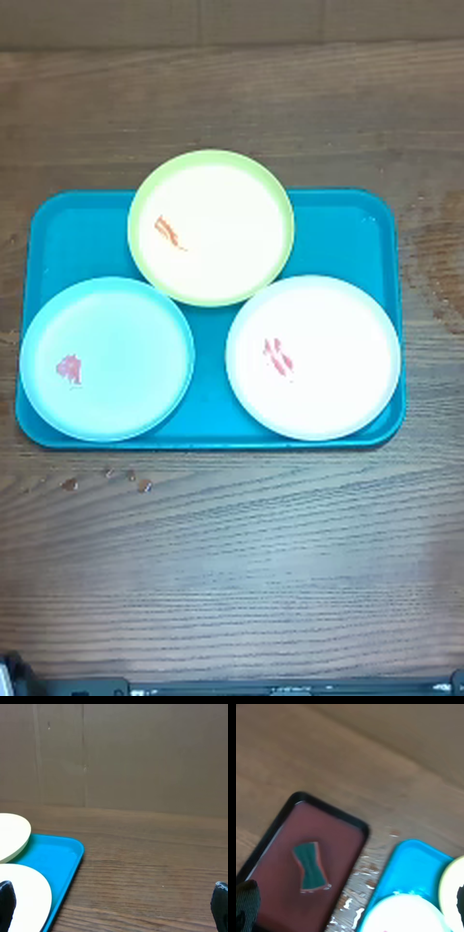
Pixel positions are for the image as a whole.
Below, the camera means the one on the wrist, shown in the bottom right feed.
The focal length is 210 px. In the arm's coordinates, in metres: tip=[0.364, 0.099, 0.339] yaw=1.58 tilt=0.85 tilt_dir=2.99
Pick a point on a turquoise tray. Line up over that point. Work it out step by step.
Turquoise tray: pixel (410, 862)
Where the gripper would land: (328, 897)
Gap right in the picture ≈ 0.176 m
Gap up in the picture ≈ 0.075 m
Picture right, in the arm's axes = (cos(yaw), sin(yaw)) = (cos(1.58), sin(1.58)) = (-0.009, 1.000)
Picture up, in the arm's axes = (-sin(yaw), cos(yaw)) = (-1.000, -0.009)
Move = gap right · picture right + gap up · picture up = 0.176 · (-0.009, 1.000) + 0.075 · (-1.000, -0.009) = (-0.077, 0.175) m
New position = tip + move = (0.364, 0.099) + (-0.077, 0.175) = (0.287, 0.274) m
Length of the move = √((-0.077)² + 0.175²) = 0.191 m
Lined up already (within 0.02 m)? 0.191 ≥ 0.02, so no
